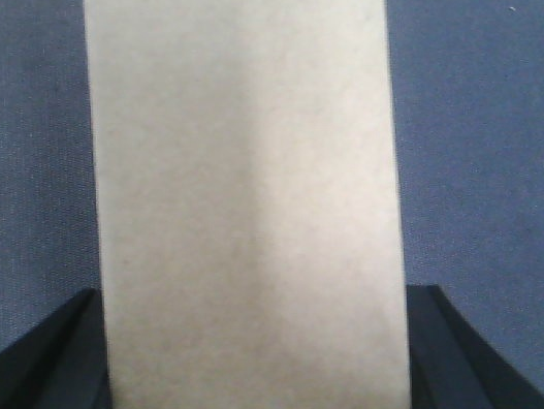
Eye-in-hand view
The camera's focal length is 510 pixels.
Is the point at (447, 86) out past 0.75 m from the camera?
no
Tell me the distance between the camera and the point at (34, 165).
0.31 m
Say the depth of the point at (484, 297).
0.35 m
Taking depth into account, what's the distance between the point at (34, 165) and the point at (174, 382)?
0.27 m
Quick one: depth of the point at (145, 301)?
0.08 m
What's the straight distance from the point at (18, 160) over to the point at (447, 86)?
0.29 m
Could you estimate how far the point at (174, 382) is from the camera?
0.08 m
